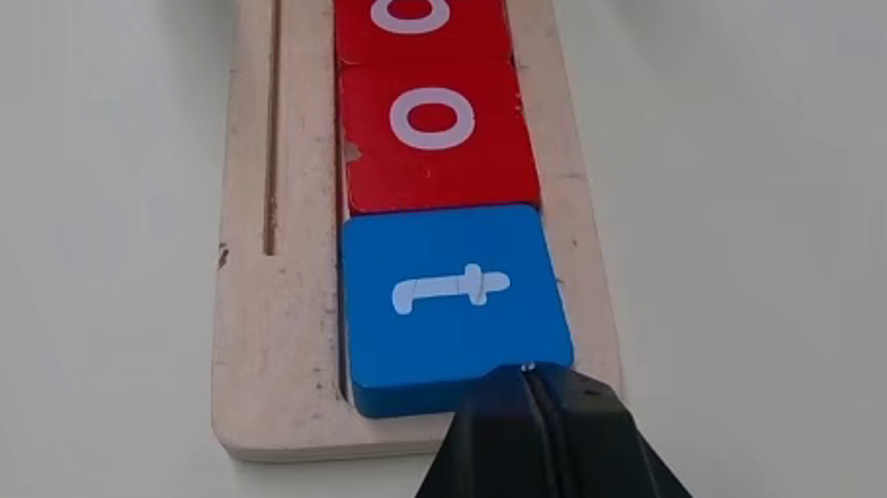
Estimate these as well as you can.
> which way does the long pale wooden tray near (280, 377) need to move to get to the red block near (436, 137)? left or right?
right
> As the image shows it, is the blue block near (481, 309) left or right of the long pale wooden tray near (280, 377)?
right
> In terms of width, is the red block near (436, 137) larger than 2 cm? True or false?
true
